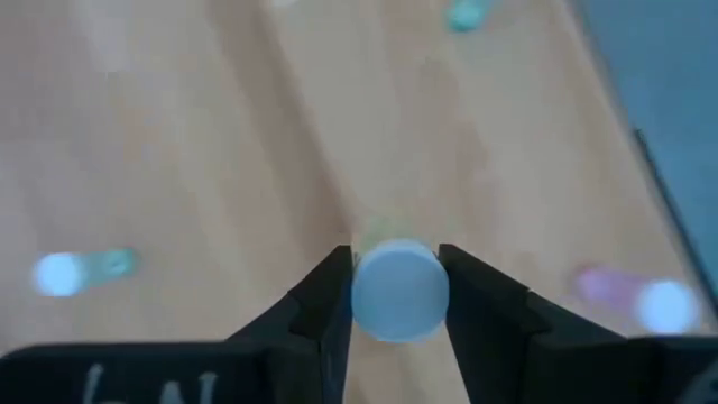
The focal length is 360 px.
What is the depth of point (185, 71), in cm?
28.7
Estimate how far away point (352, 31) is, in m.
0.24
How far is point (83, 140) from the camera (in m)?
0.29
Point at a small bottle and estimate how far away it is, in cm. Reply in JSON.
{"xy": [68, 271], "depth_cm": 22.2}
